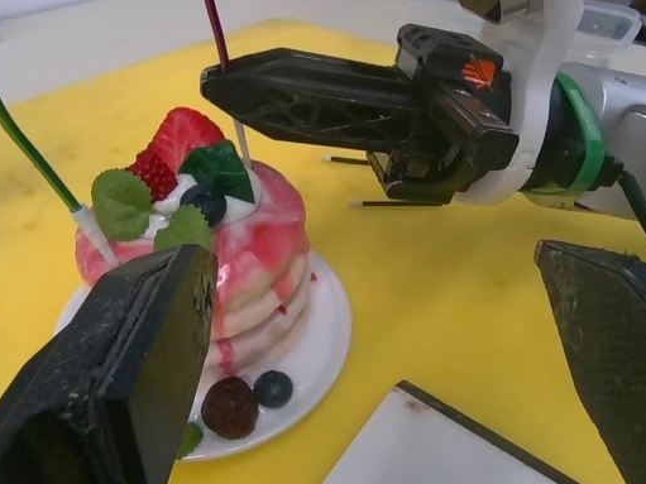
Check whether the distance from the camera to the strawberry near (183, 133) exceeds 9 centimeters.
yes
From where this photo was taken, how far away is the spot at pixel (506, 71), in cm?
~17.2 centimeters
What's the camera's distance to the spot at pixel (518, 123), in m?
~0.170 meters
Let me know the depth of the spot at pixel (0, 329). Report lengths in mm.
~229 millimeters
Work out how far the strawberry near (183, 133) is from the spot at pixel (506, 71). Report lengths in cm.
~11.7 centimeters
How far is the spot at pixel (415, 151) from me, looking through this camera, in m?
~0.182 meters
